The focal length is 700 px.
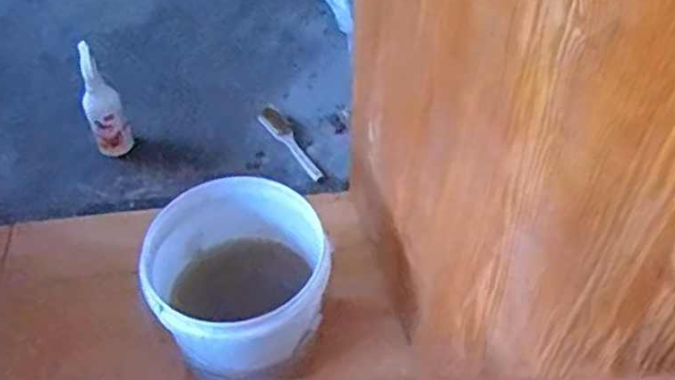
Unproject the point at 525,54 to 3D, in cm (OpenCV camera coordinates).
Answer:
(14.5, -10.4, 53.8)

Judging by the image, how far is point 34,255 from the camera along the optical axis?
1236 millimetres

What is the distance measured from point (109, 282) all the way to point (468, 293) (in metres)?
0.724

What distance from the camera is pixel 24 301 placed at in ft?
4.117

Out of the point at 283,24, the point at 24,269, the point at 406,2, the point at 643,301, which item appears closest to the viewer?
the point at 643,301

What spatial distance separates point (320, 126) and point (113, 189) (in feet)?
1.415

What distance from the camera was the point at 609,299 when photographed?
0.501 meters

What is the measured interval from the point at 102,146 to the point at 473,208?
2.850 feet

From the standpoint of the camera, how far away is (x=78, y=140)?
145.9 cm

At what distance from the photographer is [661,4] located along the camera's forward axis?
381 millimetres

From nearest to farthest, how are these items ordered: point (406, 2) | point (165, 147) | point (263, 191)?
1. point (406, 2)
2. point (263, 191)
3. point (165, 147)

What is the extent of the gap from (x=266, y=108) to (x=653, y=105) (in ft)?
3.497

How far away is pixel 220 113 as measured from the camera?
4.739 feet

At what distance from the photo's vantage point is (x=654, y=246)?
433 millimetres

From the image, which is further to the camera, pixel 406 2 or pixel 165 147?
pixel 165 147

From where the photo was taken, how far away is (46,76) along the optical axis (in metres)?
1.510

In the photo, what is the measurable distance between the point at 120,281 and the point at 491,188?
81.3 cm

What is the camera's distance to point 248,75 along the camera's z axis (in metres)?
1.520

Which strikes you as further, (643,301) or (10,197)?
(10,197)

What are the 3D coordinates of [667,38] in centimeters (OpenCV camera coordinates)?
(17.8, -8.2, 38.0)

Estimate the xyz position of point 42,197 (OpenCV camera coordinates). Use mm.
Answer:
(-594, 14, 1391)

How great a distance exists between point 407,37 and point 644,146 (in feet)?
1.384

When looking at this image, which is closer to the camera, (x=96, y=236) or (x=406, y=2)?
(x=406, y=2)
